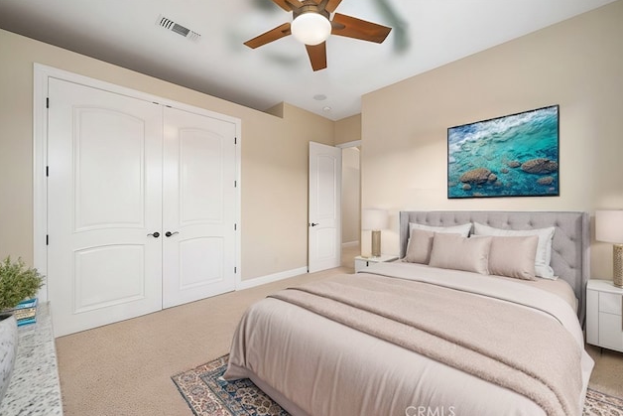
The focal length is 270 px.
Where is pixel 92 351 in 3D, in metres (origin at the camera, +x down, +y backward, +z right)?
(1.18, -2.19, -1.79)

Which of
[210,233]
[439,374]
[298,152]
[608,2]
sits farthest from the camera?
[298,152]

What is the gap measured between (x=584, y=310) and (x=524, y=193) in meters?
1.10

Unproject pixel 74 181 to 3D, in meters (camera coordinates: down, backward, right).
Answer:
(-0.25, -2.50, -2.21)

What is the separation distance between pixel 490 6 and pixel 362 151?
2063mm

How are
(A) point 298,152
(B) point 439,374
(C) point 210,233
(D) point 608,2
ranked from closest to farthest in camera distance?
(B) point 439,374 < (D) point 608,2 < (C) point 210,233 < (A) point 298,152

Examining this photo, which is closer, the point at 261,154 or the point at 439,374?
the point at 439,374

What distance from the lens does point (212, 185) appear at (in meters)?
3.49

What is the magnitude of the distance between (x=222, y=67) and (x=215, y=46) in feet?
1.42

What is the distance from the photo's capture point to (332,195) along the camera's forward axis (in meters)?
5.07

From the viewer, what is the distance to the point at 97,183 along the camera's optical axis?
262 cm

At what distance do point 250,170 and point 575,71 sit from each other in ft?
12.0

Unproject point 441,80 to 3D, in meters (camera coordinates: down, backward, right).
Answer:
(-1.52, -3.20, 1.57)

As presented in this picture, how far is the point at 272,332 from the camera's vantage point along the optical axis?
1540 millimetres

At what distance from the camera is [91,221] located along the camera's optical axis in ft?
8.51

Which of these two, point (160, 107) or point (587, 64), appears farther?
point (160, 107)

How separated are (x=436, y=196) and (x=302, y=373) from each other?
266 centimetres

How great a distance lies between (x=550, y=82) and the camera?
2500 millimetres

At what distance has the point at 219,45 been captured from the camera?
2767 mm

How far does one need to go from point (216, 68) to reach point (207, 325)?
115 inches

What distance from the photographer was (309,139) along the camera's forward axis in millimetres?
4692

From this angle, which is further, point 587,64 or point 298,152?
point 298,152

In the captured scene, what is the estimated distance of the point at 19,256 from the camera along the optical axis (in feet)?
7.36
